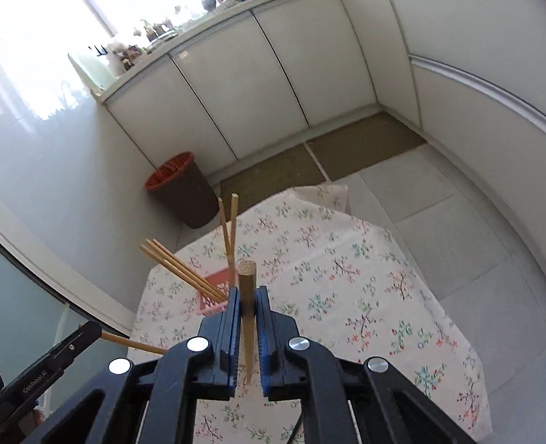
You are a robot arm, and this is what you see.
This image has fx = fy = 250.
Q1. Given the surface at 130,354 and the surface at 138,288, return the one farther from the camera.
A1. Of the surface at 130,354 and the surface at 138,288, the more distant from the viewpoint is the surface at 138,288.

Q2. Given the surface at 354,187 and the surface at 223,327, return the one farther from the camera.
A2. Of the surface at 354,187 and the surface at 223,327, the more distant from the viewpoint is the surface at 354,187.

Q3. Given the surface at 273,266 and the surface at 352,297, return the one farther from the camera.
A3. Of the surface at 273,266 and the surface at 352,297, the more distant from the viewpoint is the surface at 273,266.

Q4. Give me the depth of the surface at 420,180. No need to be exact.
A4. Measured from the camera, the surface at 420,180 is 812 millimetres away.

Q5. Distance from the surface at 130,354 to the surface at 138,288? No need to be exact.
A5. The 3D distance between the surface at 138,288 and the surface at 130,354 comes to 363 millimetres.

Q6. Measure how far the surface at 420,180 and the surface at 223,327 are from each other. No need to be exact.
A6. Going straight from the surface at 420,180 to the surface at 223,327 covers 940 millimetres.

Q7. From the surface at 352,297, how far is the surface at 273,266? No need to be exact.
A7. Going straight from the surface at 352,297 to the surface at 273,266 covers 176 millimetres.

